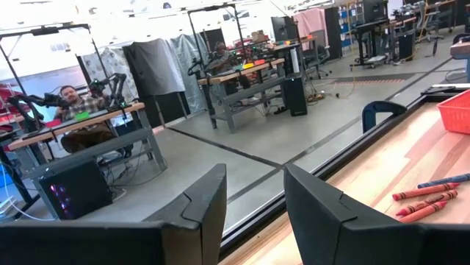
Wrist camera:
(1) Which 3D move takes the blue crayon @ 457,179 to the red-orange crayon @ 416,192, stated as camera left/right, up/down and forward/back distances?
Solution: Left 64 millimetres, down 18 millimetres, back 6 millimetres
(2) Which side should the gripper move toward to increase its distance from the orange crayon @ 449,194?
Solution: Left
